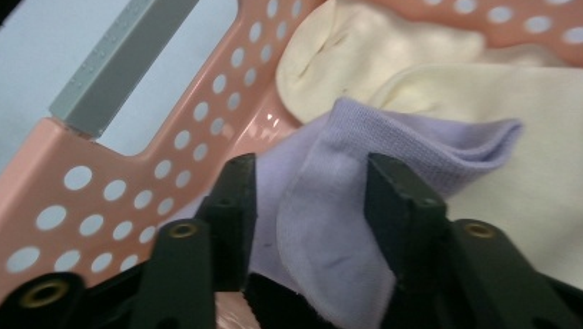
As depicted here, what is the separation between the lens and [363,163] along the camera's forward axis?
4.26 inches

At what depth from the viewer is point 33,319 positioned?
0.162ft

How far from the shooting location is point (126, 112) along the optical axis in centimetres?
19.4

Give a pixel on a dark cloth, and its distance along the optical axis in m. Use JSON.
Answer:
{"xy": [285, 306], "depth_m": 0.112}

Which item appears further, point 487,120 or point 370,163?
point 487,120

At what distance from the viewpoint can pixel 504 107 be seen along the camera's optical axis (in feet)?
0.430

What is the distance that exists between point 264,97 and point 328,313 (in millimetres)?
109

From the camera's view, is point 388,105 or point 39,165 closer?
point 39,165

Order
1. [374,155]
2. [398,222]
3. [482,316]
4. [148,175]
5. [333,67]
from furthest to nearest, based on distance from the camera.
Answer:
[333,67]
[148,175]
[374,155]
[398,222]
[482,316]

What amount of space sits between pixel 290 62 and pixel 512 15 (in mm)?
98

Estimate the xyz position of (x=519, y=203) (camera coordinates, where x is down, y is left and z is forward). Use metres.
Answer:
(0.015, -0.086, 0.118)

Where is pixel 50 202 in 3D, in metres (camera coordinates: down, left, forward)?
(0.012, 0.078, 0.099)

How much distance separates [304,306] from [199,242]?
62 mm

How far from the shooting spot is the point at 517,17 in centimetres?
13.1

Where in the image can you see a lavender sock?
(429,145)

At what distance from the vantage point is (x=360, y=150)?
0.107 meters

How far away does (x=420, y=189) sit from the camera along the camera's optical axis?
7.8 cm

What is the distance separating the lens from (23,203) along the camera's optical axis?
93mm
